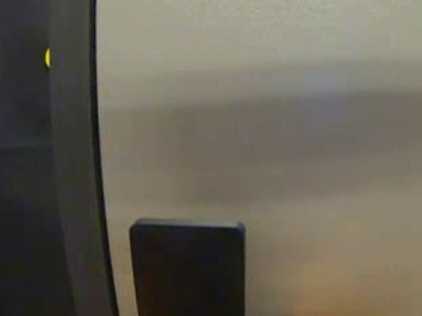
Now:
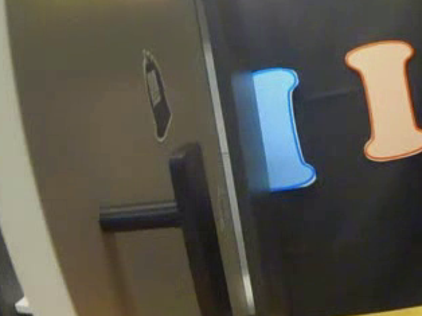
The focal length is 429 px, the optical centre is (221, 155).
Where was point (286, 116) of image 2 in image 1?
hidden
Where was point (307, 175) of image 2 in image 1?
hidden
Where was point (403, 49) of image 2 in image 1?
out of view
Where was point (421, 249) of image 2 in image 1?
out of view
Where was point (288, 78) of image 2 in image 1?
hidden
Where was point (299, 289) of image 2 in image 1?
out of view
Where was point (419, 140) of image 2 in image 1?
out of view
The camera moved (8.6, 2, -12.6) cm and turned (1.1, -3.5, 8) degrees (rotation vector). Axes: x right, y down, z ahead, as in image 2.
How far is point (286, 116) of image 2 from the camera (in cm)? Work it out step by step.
Match in image 1: hidden, so can't triangulate
Depth ≈ 94.3 cm
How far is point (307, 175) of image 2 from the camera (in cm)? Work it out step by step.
Match in image 1: hidden, so can't triangulate
Depth ≈ 95.6 cm
